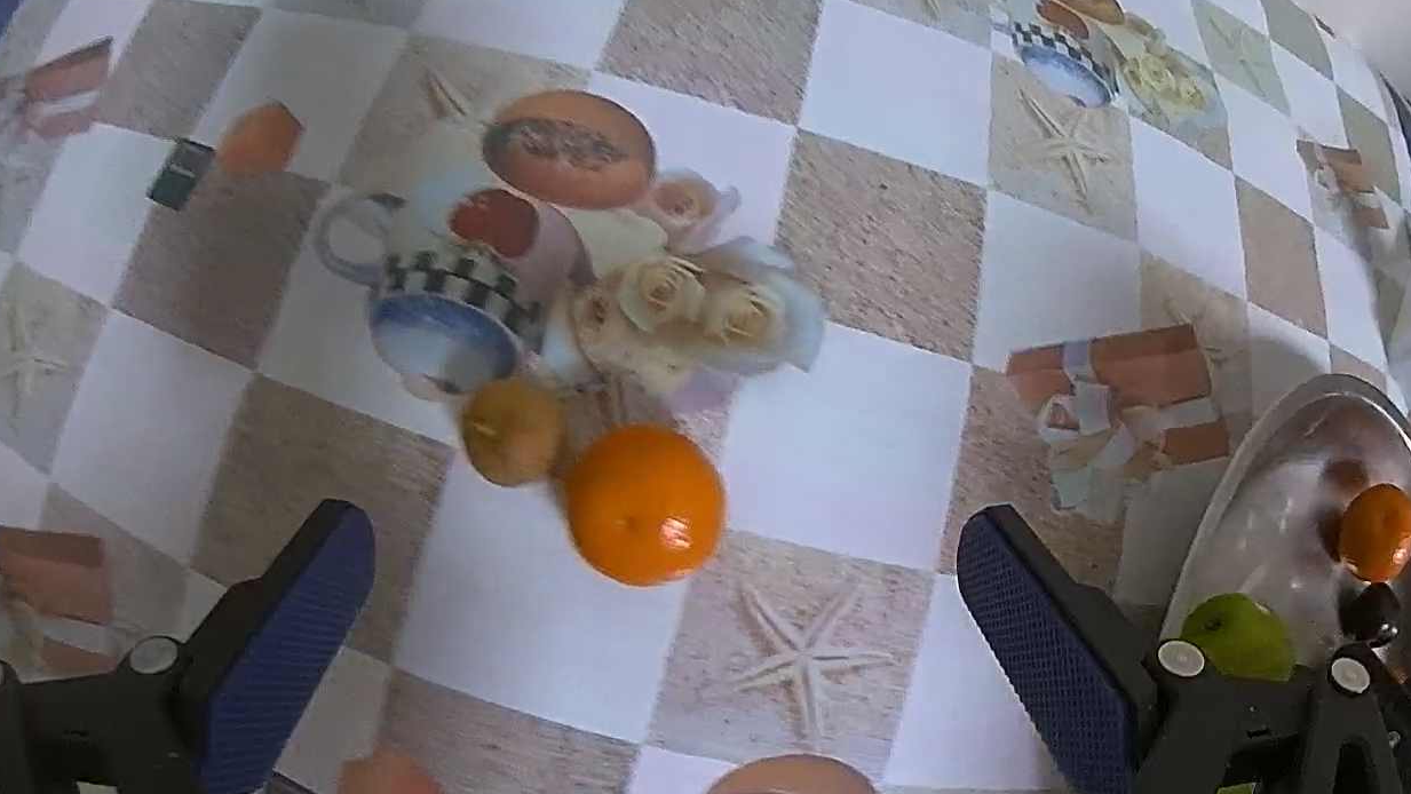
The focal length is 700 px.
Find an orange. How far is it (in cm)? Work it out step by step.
Position in the image: (644, 498)
Opposite edges: (632, 426), (658, 583)
Apparent size = sqrt((658 - 632)^2 + (583 - 426)^2) = 159 px
Physical size ≈ 3.5 cm
Depth = focal length * physical size / apparent size = 700 * 3.5 / 159 = 15.4 cm
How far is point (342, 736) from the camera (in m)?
0.142
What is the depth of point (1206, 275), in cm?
20.8
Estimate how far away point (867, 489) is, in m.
0.176
